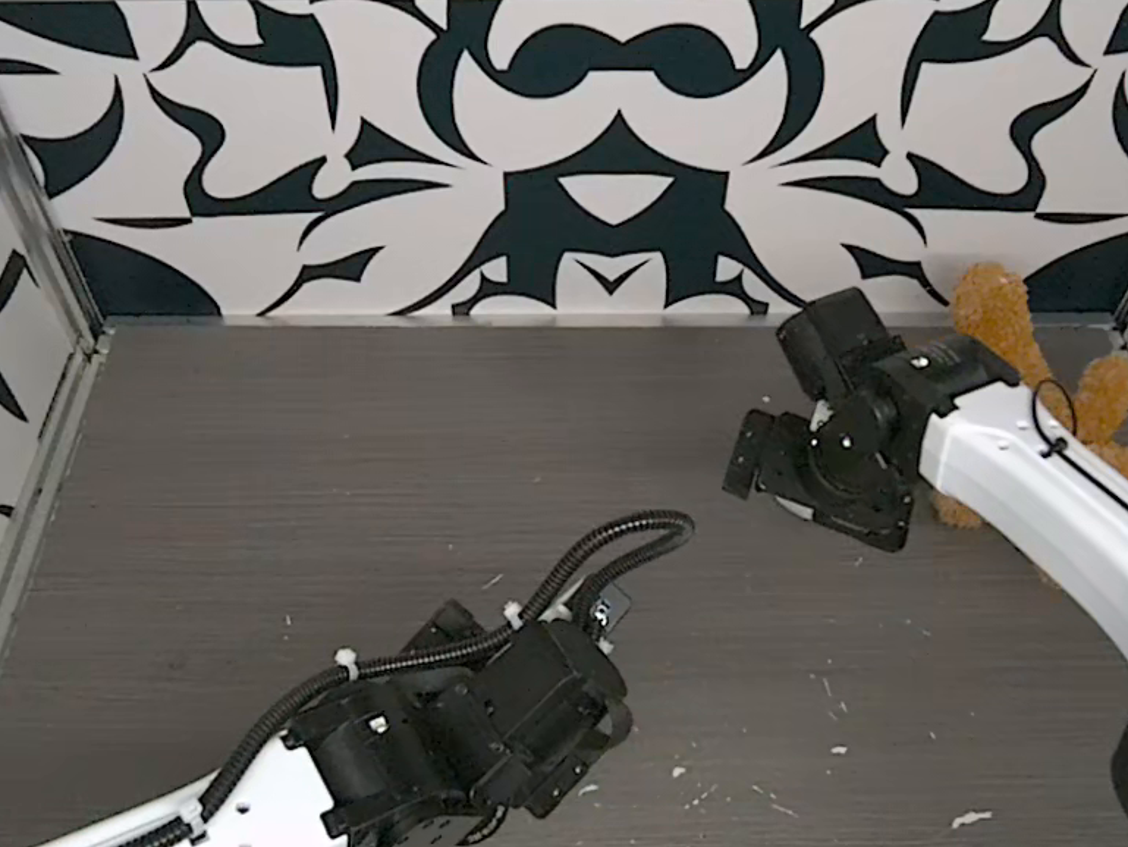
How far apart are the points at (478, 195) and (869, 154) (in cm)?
40.3
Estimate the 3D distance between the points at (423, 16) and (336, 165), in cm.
19.3
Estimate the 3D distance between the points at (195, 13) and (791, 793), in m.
0.85
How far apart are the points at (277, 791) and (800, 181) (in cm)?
86.9
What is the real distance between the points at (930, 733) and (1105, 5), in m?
0.67
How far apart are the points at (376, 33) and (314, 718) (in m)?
0.70
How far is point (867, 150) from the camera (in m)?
1.12
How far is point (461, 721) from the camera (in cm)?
57.1
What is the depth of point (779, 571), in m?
1.05
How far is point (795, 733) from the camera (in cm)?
93.6
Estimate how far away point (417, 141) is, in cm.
111.4
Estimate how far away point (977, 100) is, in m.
1.08
